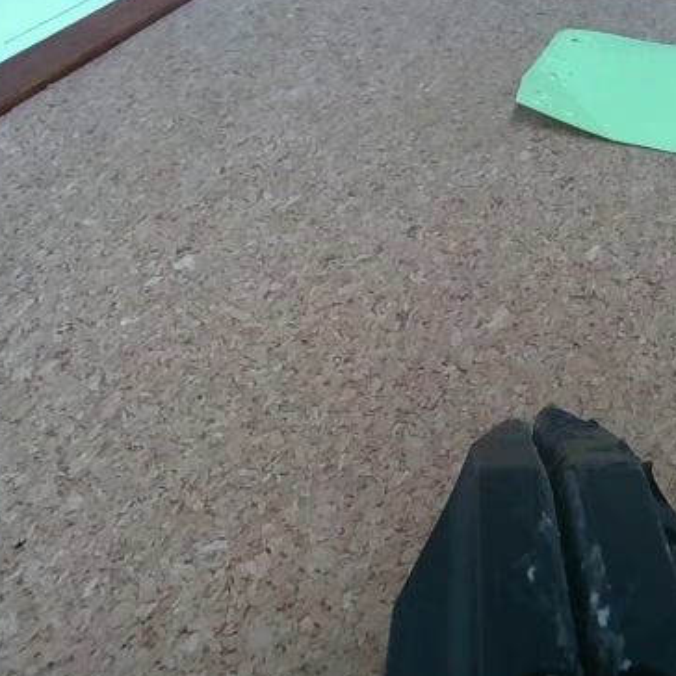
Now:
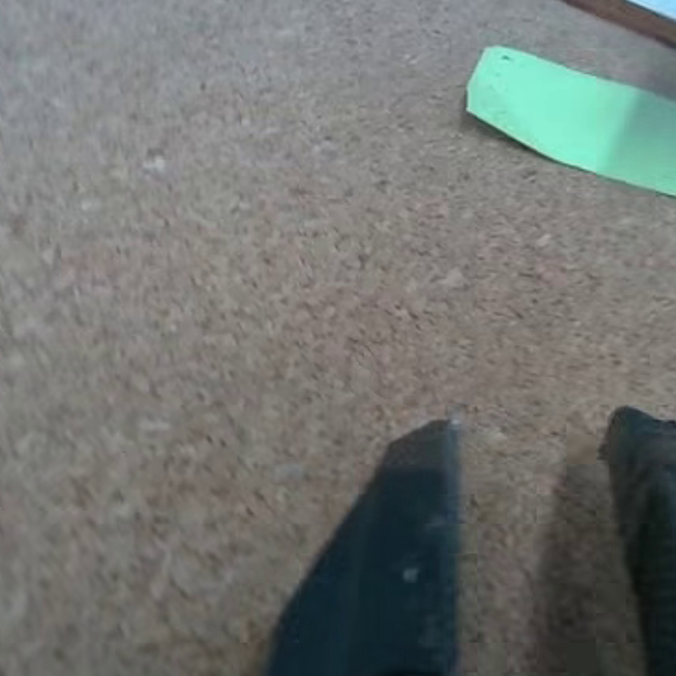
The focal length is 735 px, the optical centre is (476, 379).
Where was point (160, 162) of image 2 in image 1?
[190, 259]
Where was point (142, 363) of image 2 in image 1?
[193, 480]
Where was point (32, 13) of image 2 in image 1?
[58, 137]
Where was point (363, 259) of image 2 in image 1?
[401, 317]
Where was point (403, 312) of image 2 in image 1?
[451, 369]
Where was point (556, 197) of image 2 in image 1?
[598, 202]
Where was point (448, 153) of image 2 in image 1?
[477, 179]
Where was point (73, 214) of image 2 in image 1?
[113, 333]
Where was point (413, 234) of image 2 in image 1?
[450, 279]
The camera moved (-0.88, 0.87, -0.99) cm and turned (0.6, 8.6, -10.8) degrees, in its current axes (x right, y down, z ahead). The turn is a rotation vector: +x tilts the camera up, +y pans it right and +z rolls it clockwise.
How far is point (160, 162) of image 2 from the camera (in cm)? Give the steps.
Same point in image 1: (190, 259)
Lens distortion: small
Corrected for the turn = (190, 259) rotated by (-0.6, -8.6, 10.8) degrees = (85, 193)
Shift in x = 85 − 160 = -75 px
Pixels from centre = 85 − 476 = -391 px
Depth = (focal length × move right − pixels from centre × move ahead) ÷ shift = (735 × (-0.88) − (-391) × (-0.99)) ÷ (-75) = (-646.8 − 387.09) ÷ (-75) = -1033.89 ÷ (-75) = 13.8 cm
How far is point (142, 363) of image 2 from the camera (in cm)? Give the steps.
Same point in image 1: (193, 480)
Lens distortion: small
Corrected for the turn = (193, 480) rotated by (-0.6, -8.6, 10.8) degrees = (41, 426)
Shift in x = 41 − 142 = -101 px
Pixels from centre = 41 − 476 = -435 px
Depth = (focal length × move right − pixels from centre × move ahead) ÷ shift = (735 × (-0.88) − (-435) × (-0.99)) ÷ (-101) = (-646.8 − 430.65) ÷ (-101) = -1077.45 ÷ (-101) = 10.7 cm
